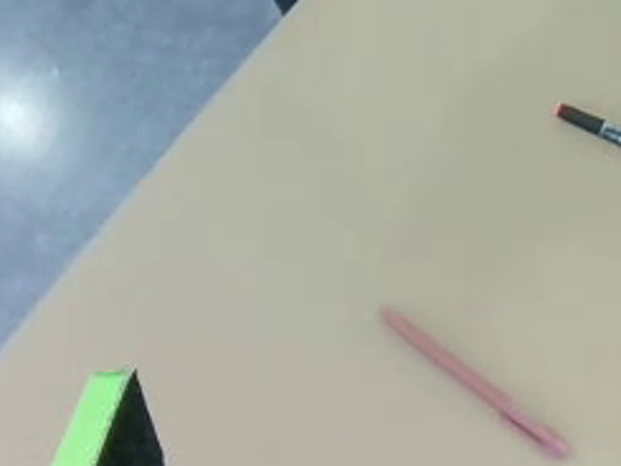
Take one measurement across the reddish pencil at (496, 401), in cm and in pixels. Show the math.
True span ≈ 14.3 cm
Endpoints: (381, 310), (566, 456)
Span in pixels = √((566 - 381)² + (456 - 310)²) = 236 px
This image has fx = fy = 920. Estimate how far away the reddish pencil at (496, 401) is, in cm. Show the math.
Depth = focal length × true span / span in pixels = 920 × 14.3 / 236 = 55.7 cm
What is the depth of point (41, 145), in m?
1.793
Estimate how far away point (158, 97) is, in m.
1.792
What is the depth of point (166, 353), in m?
0.569
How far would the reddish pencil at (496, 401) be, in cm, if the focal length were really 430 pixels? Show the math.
Depth = focal length × true span / span in pixels = 430 × 14.3 / 236 = 26.1 cm
